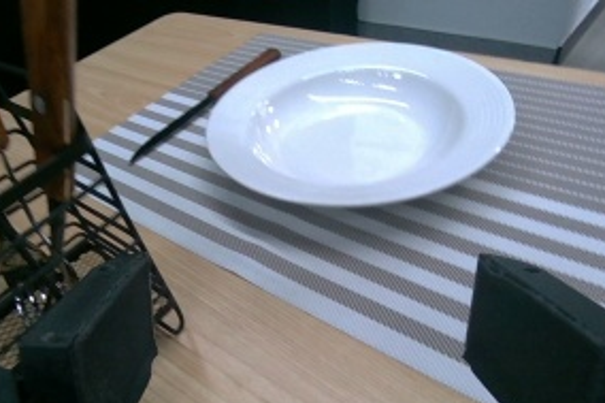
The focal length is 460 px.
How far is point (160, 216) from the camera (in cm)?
33.6
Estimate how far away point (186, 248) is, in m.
0.309
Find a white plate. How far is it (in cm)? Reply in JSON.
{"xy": [363, 122], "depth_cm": 36.5}
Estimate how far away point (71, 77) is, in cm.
14.8
